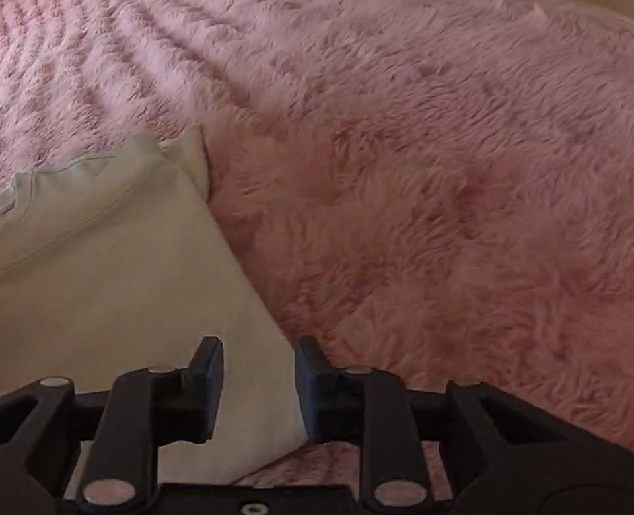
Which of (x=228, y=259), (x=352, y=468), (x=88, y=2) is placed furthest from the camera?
(x=88, y=2)

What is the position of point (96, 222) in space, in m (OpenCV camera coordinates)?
(-0.143, -0.022, 0.299)

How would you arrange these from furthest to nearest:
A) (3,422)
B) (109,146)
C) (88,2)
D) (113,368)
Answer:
(88,2) → (109,146) → (113,368) → (3,422)

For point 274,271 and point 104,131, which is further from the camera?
point 104,131

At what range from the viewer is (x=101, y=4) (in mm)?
1040

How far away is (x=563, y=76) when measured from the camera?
261 millimetres

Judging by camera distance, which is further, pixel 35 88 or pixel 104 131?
pixel 35 88

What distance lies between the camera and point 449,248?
8.27 inches

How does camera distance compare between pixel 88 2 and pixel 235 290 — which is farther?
pixel 88 2

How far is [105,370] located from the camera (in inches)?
8.28

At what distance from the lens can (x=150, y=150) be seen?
0.340 meters

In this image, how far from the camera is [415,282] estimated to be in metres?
0.204

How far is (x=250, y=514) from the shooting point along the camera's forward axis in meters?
0.055

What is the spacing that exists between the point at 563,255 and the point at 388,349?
84 millimetres

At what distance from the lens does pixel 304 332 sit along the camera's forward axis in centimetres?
20.3

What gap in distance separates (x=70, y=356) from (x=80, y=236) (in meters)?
0.101

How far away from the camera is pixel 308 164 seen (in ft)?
0.917

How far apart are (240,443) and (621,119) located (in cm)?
24.4

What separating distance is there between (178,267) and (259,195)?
0.201 ft

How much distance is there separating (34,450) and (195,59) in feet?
1.602

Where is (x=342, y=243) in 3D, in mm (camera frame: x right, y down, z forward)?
(12, -7, 228)

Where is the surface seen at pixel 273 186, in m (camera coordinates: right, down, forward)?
(-0.024, -0.040, 0.272)

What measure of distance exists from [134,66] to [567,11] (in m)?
0.471
